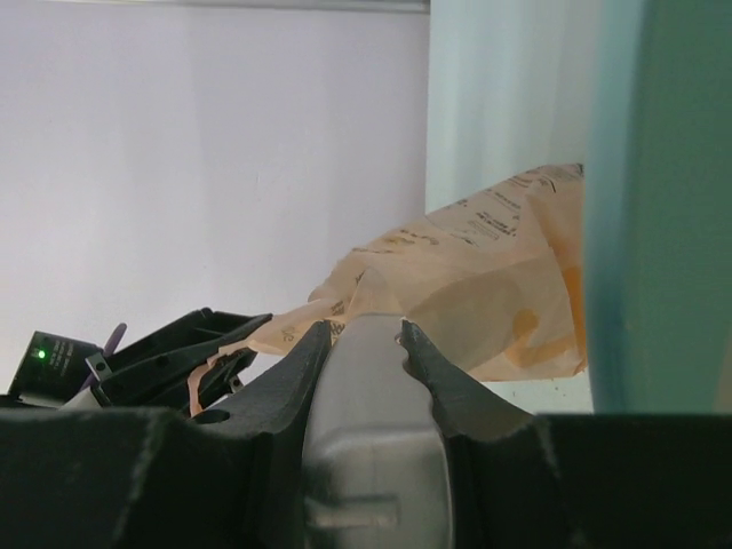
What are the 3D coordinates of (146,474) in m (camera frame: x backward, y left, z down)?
(-0.032, 0.016, 0.014)

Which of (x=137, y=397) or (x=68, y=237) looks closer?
(x=137, y=397)

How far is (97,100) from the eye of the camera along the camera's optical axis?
0.810m

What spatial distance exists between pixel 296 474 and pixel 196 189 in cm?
89.1

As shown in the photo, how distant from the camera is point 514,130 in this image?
1.565ft

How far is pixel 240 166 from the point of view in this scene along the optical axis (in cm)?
87.4

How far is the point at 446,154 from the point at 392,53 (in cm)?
27.1

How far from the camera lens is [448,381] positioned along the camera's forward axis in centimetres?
9.1

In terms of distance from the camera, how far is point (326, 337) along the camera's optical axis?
4.89 inches

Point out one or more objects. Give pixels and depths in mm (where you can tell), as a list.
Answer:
- box wall (653, 207): 81 mm
- bag (482, 299)

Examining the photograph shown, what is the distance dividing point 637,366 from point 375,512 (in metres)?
0.061

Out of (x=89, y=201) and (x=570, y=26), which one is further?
(x=89, y=201)

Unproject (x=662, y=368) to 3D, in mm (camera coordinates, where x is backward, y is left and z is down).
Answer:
(-95, -63, 20)

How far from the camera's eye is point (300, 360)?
0.104m

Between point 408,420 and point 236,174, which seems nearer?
point 408,420

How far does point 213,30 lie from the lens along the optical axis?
805 mm

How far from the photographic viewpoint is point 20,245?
85.6 cm

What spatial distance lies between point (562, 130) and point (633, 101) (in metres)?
0.346
